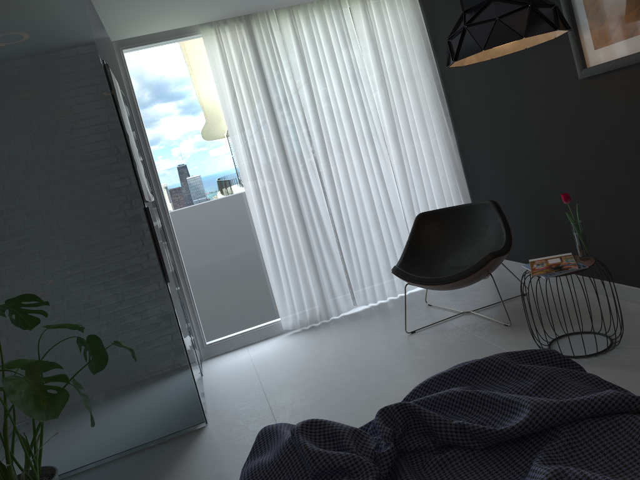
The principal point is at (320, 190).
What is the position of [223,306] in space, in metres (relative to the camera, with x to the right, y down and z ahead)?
(-0.76, 0.92, 4.37)

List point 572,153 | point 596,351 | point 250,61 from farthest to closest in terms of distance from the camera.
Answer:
point 250,61, point 572,153, point 596,351

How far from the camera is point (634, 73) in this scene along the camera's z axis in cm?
279

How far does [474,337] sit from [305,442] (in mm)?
2262

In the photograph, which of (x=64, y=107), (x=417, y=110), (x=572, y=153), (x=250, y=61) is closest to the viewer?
(x=64, y=107)

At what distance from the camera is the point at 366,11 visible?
447 centimetres

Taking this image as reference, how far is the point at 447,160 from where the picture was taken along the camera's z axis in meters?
4.67

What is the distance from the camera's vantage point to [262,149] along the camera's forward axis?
14.1 feet

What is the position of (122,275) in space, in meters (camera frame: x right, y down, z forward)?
(-1.08, 0.46, 3.00)

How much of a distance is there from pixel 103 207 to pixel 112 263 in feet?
1.00

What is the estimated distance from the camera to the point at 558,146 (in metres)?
3.48

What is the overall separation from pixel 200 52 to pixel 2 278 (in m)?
2.24

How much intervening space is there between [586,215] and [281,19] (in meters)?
2.64

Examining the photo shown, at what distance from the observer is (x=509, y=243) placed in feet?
11.7

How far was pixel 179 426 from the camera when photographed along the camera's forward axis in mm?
3071

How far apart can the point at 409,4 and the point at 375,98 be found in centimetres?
83

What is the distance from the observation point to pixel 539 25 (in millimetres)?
2498

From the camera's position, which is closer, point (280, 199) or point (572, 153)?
point (572, 153)

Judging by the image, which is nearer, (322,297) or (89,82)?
(89,82)

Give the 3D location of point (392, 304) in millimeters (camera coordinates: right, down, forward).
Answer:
(584, 909, 4429)

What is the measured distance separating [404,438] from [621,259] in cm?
244

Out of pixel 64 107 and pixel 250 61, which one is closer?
pixel 64 107

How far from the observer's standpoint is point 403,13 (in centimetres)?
458
